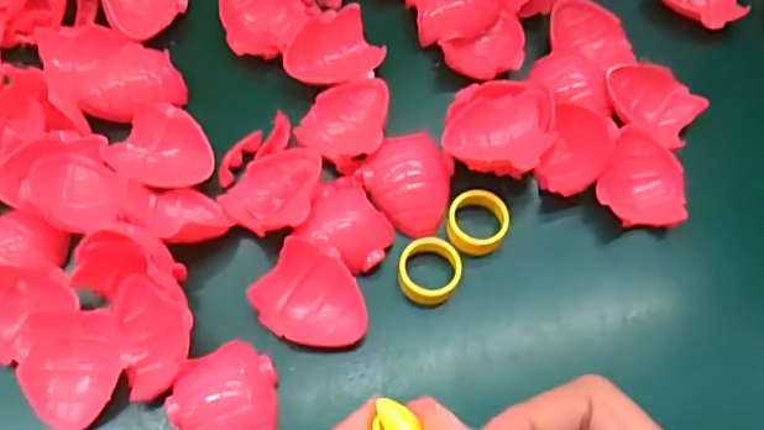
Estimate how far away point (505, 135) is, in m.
0.295
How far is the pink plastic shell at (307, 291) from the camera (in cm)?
27.0
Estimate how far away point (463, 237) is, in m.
0.287
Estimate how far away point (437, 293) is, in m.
0.278
